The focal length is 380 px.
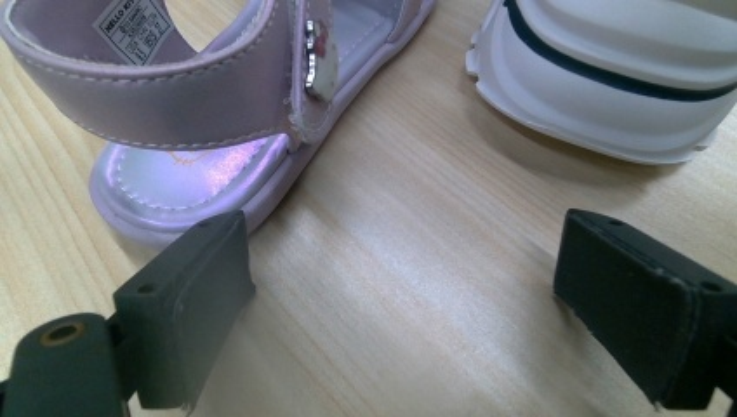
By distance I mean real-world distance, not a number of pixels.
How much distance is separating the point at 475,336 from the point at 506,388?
0.013m

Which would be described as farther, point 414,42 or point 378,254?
point 414,42

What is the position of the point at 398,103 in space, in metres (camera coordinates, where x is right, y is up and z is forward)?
(0.011, 0.037, 0.132)

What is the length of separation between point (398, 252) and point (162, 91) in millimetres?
69

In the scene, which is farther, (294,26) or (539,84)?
(539,84)

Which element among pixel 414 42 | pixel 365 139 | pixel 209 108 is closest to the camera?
pixel 209 108

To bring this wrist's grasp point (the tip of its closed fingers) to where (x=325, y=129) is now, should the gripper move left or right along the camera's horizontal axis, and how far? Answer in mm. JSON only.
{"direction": "left", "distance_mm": 22}

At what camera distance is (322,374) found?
91 millimetres

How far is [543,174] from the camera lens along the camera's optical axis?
11.7 cm

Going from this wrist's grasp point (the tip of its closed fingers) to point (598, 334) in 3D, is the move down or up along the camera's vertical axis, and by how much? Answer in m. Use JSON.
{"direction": "down", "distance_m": 0.019}

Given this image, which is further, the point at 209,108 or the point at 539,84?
the point at 539,84

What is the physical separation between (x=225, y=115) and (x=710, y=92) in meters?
0.118

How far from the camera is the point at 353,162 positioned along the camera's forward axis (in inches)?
4.75

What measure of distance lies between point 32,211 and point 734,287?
0.546ft

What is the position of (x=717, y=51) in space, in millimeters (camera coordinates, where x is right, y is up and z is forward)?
(80, 36, 86)

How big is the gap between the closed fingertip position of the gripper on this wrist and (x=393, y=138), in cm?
3.2

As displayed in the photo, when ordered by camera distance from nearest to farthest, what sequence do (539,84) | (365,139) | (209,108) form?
(209,108), (539,84), (365,139)

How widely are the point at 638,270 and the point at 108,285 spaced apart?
123 mm

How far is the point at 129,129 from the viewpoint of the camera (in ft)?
0.216

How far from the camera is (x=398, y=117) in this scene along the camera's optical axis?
12.9cm

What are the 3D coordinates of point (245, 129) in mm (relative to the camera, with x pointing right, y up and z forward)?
(-24, 15, 73)

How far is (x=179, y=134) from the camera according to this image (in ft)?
0.222

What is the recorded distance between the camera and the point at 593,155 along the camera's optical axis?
120 mm

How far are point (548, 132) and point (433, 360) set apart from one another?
0.072m

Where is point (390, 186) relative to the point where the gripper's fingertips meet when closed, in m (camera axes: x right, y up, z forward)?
(-0.002, 0.013, 0.004)

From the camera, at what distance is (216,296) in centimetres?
7.3

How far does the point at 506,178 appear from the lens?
117mm
